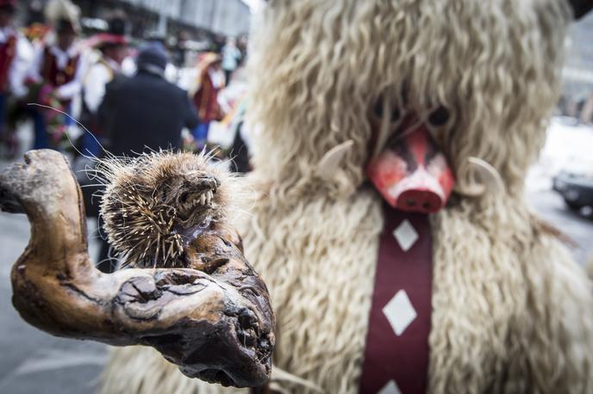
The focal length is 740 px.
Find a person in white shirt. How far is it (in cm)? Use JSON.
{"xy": [101, 79], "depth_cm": 461.1}
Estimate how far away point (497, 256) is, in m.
2.03
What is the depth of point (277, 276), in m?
2.01
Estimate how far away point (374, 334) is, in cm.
197.7
